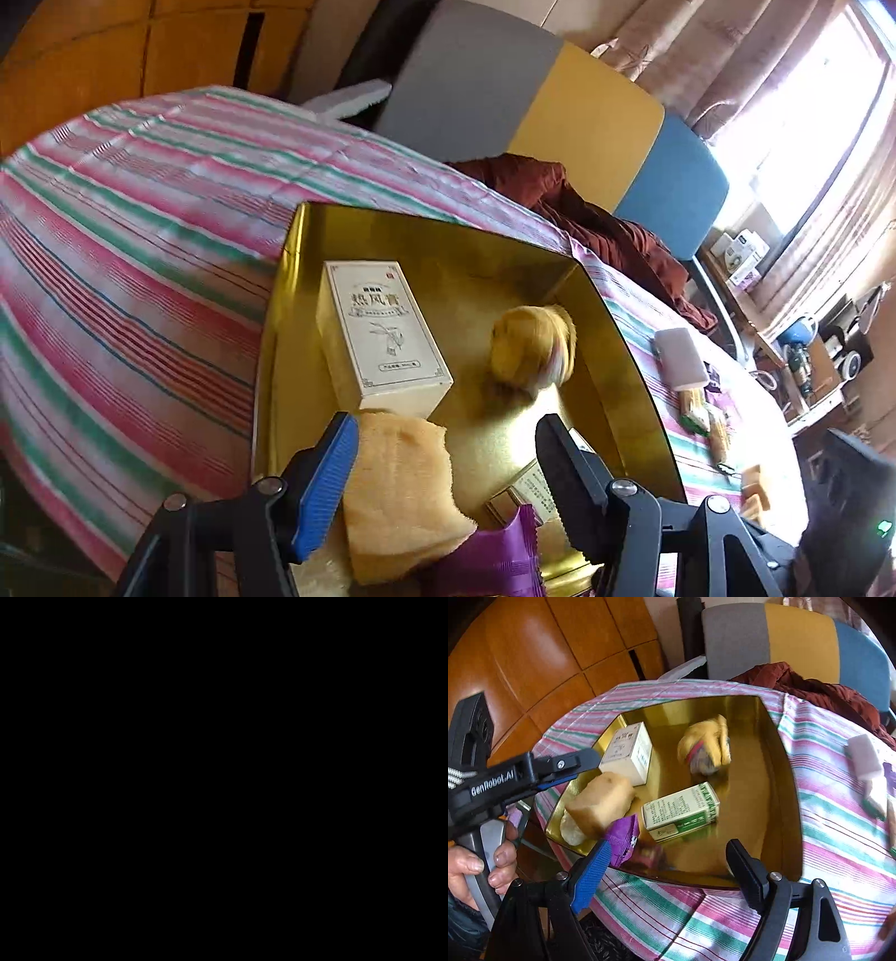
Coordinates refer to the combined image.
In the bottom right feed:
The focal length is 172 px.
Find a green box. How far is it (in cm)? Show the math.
Pixel: (682, 811)
Endpoints: (644, 826), (717, 799)
Span in the image = sqrt((717 - 644)^2 + (826 - 799)^2) = 78 px
Physical span ≈ 7.3 cm
Depth = focal length * physical span / span in the image = 172 * 7.3 / 78 = 16.1 cm
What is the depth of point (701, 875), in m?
0.152
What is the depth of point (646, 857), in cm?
17.9
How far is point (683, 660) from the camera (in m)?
1.073
